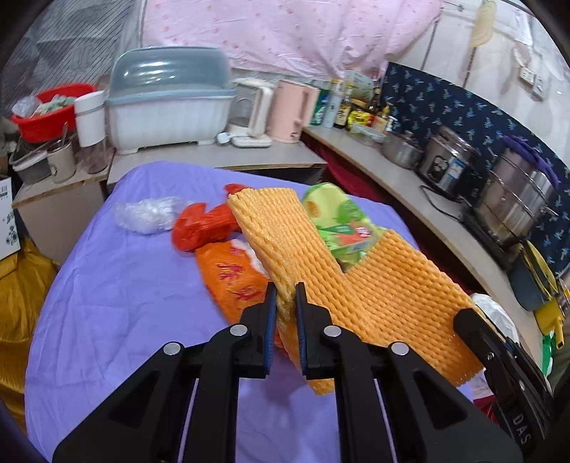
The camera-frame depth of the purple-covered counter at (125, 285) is 0.217 m.
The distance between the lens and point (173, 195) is 0.365 m.
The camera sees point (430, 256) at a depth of 0.581 m.
